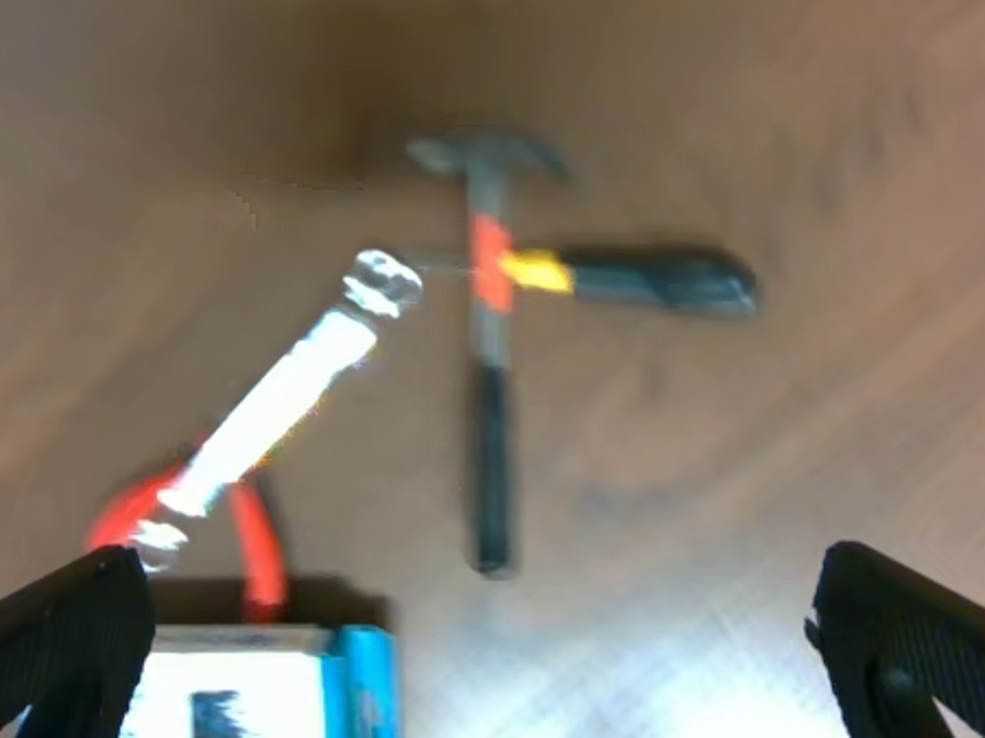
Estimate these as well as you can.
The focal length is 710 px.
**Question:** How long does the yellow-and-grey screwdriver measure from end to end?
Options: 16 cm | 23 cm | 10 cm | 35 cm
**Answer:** 10 cm

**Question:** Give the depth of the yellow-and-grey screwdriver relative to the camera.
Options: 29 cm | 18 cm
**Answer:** 29 cm

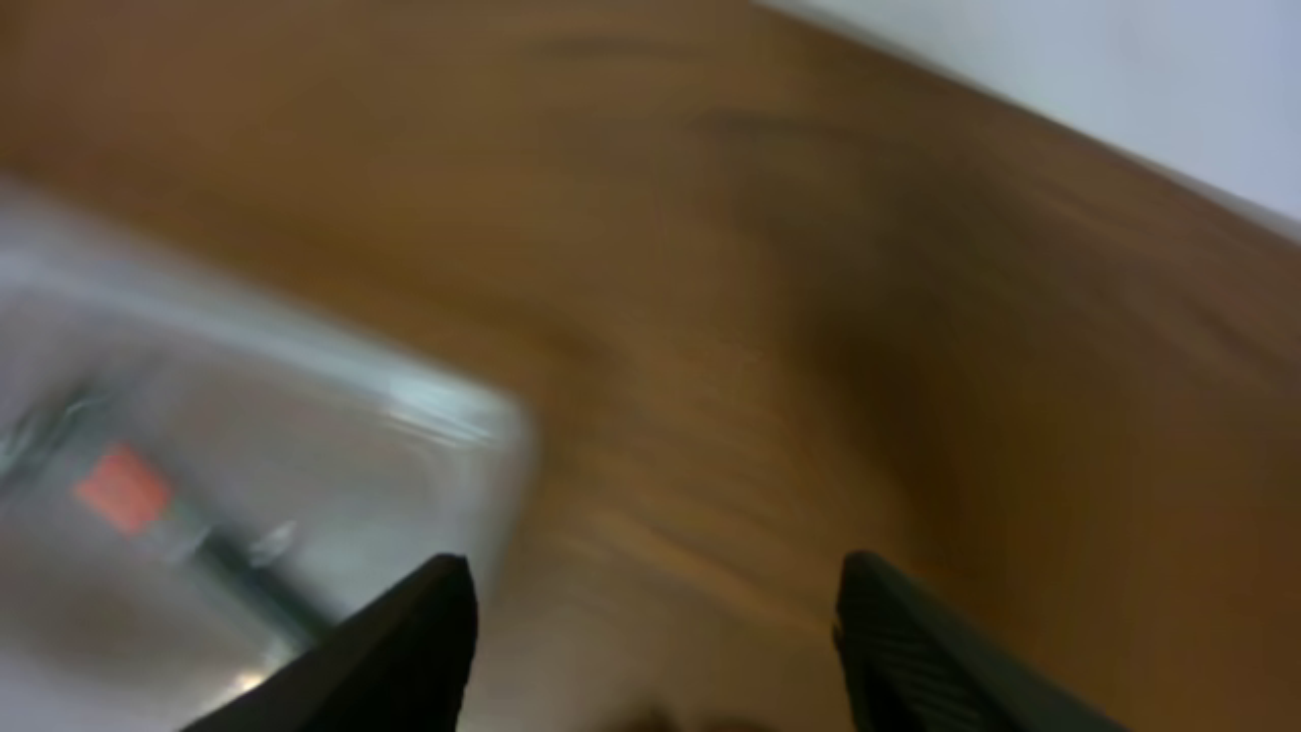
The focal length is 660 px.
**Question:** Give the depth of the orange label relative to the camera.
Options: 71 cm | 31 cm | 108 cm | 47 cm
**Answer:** 31 cm

